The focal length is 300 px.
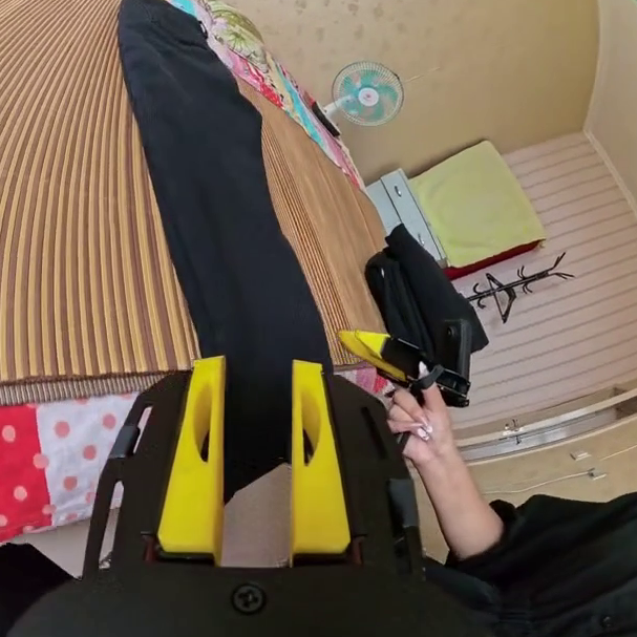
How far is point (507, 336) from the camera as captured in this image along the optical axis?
2534 mm

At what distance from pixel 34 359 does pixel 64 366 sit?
0.022 meters

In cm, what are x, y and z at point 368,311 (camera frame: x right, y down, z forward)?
(14.7, -2.3, 87.1)

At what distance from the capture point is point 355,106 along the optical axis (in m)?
1.535

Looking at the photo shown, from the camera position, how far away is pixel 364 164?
2425mm

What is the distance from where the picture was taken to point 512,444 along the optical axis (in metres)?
1.908

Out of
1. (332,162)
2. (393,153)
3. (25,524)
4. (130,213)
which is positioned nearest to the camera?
(25,524)

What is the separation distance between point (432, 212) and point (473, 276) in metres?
0.697

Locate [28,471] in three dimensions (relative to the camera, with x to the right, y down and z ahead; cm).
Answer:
(-17.1, 8.6, 10.4)

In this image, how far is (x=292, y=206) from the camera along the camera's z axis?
649 millimetres

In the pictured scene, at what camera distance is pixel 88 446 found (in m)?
0.144

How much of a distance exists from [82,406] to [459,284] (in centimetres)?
301.1

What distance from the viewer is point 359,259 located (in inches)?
39.48

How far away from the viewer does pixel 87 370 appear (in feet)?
0.515

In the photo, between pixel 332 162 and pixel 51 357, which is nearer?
pixel 51 357

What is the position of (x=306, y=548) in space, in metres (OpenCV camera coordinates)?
(-0.001, 0.052, 0.055)

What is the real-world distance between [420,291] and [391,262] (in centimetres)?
13.0

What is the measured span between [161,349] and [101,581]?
20.7cm

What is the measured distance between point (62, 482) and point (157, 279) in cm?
18.5

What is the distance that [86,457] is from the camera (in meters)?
0.141

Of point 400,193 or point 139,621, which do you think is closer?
point 139,621

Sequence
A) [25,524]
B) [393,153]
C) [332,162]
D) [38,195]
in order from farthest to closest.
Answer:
[393,153]
[332,162]
[38,195]
[25,524]
